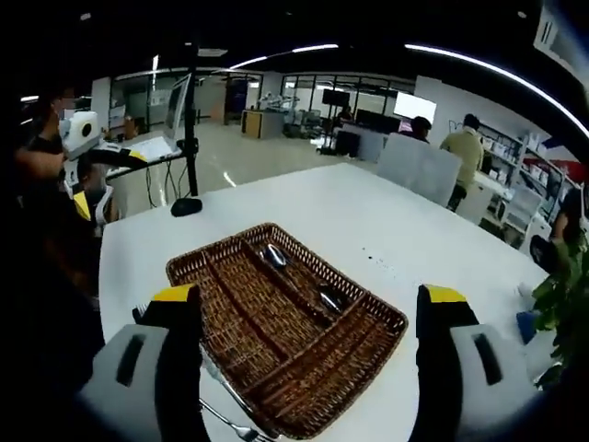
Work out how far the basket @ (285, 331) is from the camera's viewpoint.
about 25.7 cm
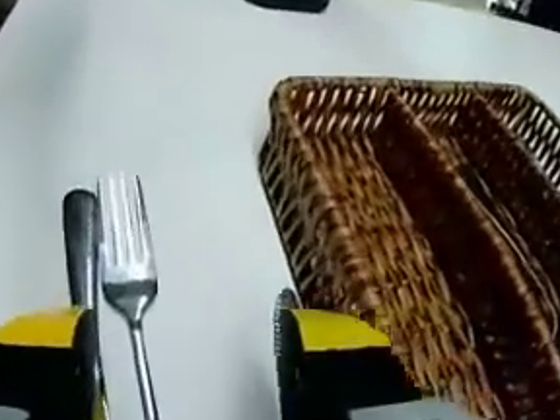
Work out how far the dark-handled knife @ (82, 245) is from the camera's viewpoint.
about 18.0 cm
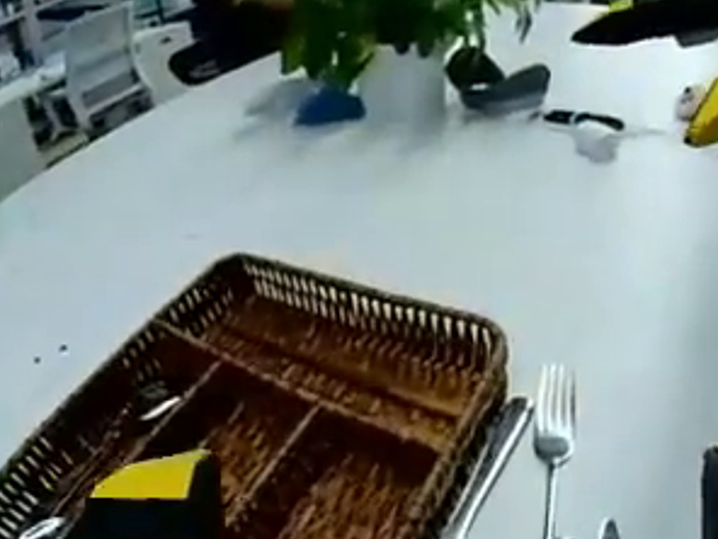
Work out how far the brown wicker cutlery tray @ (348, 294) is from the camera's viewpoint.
about 37.8 cm
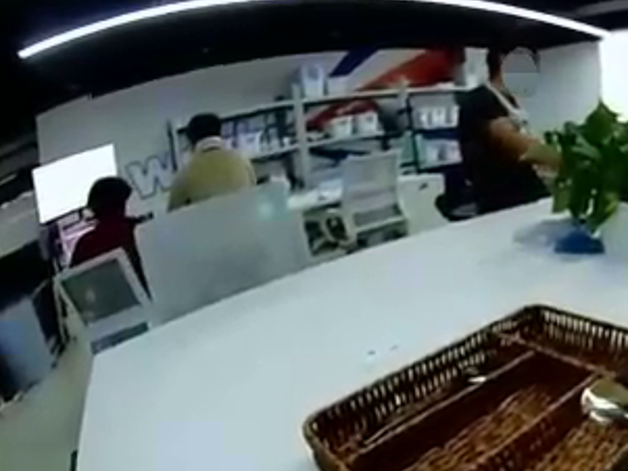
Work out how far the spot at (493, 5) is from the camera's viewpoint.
about 431.2 cm
